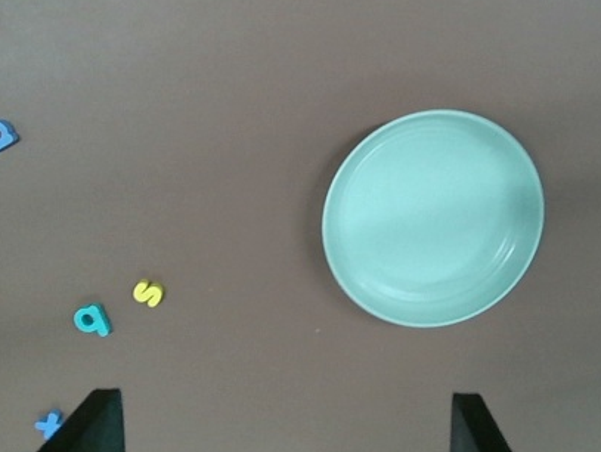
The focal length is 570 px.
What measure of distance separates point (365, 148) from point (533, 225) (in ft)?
0.55

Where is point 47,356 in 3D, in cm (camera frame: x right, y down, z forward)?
(-23.6, 12.2, 55.1)

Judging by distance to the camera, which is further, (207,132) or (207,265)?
(207,265)

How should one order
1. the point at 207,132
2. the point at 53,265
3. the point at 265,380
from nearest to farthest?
the point at 207,132
the point at 53,265
the point at 265,380

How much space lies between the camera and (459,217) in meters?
0.52

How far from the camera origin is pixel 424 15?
0.47 meters

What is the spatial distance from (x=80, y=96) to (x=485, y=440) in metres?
0.45

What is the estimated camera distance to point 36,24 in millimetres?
461

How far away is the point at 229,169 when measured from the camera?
0.50 metres

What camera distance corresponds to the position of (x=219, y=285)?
0.54 metres

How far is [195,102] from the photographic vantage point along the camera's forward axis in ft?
1.59

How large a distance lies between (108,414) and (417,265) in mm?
413

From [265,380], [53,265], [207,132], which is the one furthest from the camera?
[265,380]

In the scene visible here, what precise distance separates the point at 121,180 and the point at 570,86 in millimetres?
403

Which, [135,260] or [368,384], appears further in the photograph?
[368,384]

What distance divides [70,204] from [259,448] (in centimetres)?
30.2

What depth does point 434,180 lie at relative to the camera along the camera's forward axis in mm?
505

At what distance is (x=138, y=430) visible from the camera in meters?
0.58

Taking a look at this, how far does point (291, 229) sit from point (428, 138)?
0.482 ft

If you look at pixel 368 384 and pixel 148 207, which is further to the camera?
pixel 368 384

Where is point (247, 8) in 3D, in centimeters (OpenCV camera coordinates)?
(-4.3, -17.8, 46.1)

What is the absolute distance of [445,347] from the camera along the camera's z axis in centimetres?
56.2

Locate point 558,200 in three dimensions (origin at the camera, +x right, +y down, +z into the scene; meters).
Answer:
(0.240, -0.024, 0.518)
